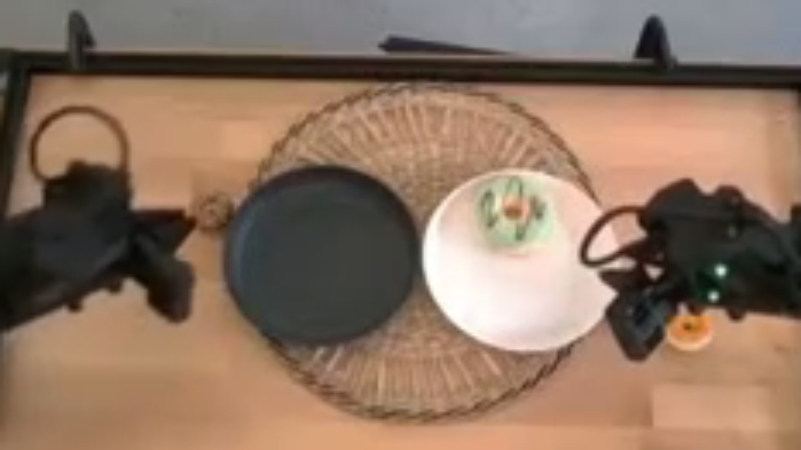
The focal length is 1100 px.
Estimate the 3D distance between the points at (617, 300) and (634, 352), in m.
0.04
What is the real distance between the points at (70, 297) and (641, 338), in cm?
46.6
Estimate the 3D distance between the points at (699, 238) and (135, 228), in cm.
48.5
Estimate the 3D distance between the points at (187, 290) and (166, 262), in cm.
2.8
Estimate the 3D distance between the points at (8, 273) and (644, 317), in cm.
49.9
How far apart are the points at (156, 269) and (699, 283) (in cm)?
44.3
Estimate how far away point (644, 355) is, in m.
0.90
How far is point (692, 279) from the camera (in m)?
0.90
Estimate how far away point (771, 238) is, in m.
0.79
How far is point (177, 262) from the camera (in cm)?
89.7
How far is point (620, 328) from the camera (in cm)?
88.9
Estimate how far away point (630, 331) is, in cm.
88.8
